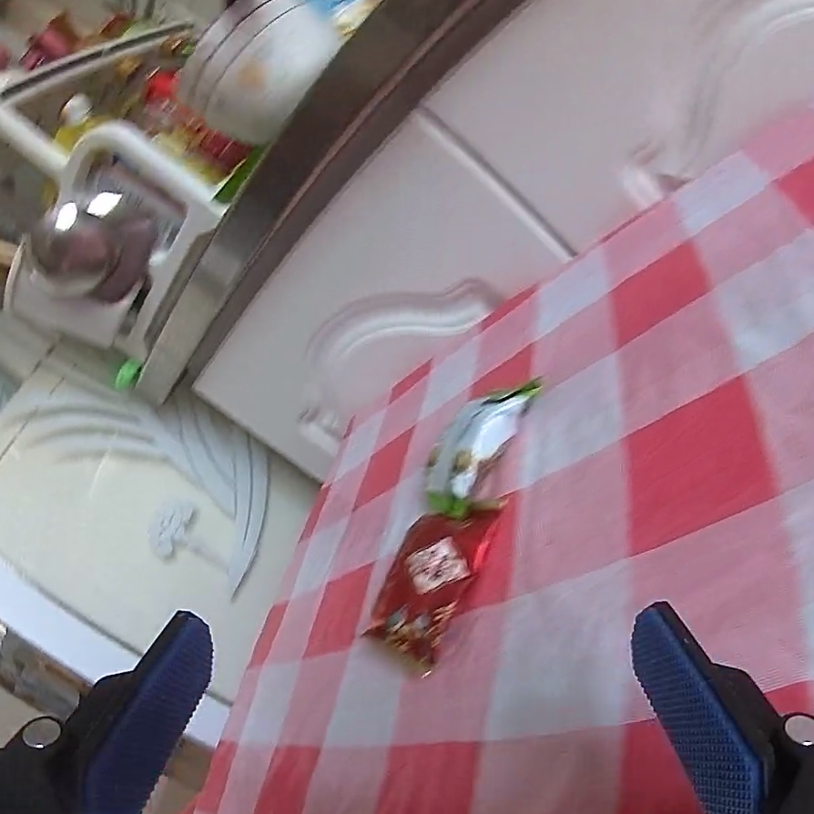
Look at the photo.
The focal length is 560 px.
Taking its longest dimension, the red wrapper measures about 63 mm.
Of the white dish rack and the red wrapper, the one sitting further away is the white dish rack.
